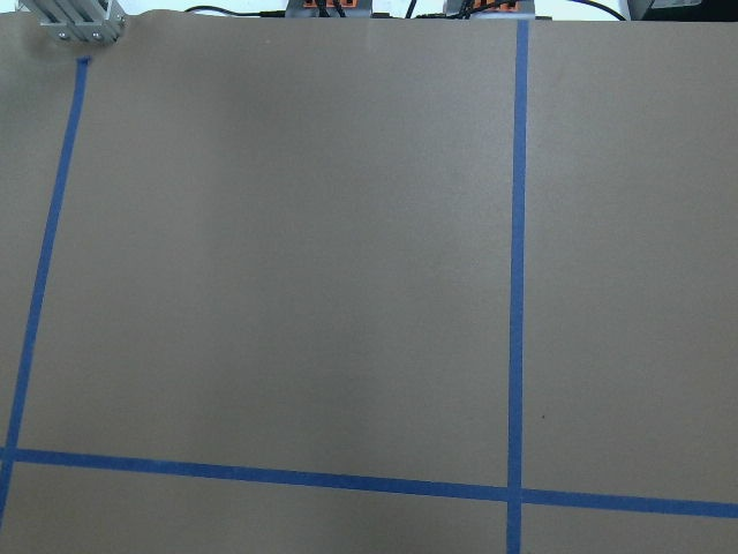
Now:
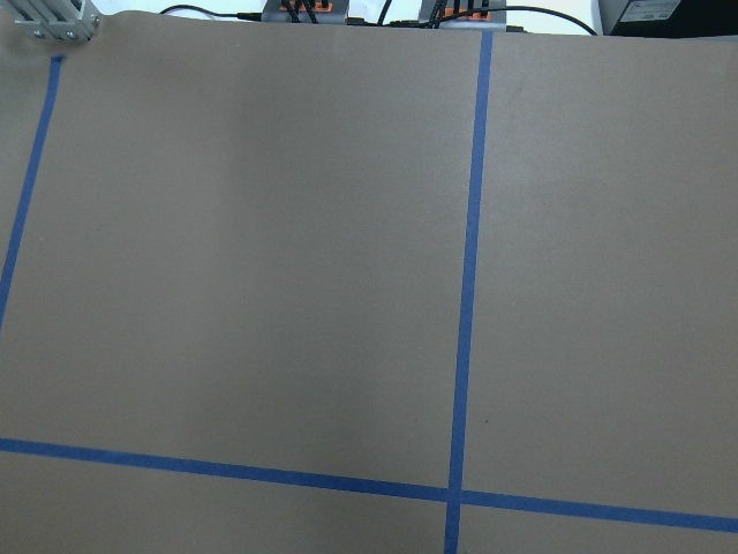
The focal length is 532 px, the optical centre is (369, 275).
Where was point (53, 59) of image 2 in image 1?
[79, 61]
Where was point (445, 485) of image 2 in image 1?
[504, 484]
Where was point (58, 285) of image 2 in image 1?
[93, 291]
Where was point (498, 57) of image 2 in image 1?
[535, 45]
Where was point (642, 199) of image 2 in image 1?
[691, 184]
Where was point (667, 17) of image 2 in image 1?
[698, 3]
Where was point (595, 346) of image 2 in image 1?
[651, 336]
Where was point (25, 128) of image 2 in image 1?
[53, 132]
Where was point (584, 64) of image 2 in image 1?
[623, 49]
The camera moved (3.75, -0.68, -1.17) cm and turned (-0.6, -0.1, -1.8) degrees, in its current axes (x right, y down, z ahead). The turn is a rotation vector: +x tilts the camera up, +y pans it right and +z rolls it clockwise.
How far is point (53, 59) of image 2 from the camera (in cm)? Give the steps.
Same point in image 1: (79, 61)
Lens distortion: small
With the camera's turn undone = (79, 61) rotated by (0.6, 0.1, 1.8) degrees = (86, 46)
Disparity in x = 86 - 53 = 33 px
Pixels from centre = 86 - 369 = -283 px
Depth = (focal length × move right - pixels from centre × move ahead) / disparity = (532 × 3.75 - (-283) × (-1.17)) / 33 = (1995 - 331.11) / 33 = 1663.89 / 33 = 50.4 cm
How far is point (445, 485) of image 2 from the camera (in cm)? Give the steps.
Same point in image 1: (504, 484)
Lens distortion: small
With the camera's turn undone = (504, 484) rotated by (0.6, 0.1, 1.8) degrees = (498, 482)
Disparity in x = 498 - 445 = 53 px
Pixels from centre = 498 - 369 = 129 px
Depth = (focal length × move right - pixels from centre × move ahead) / disparity = (532 × 3.75 - 129 × (-1.17)) / 53 = (1995 - (-150.93)) / 53 = 2145.93 / 53 = 40.5 cm
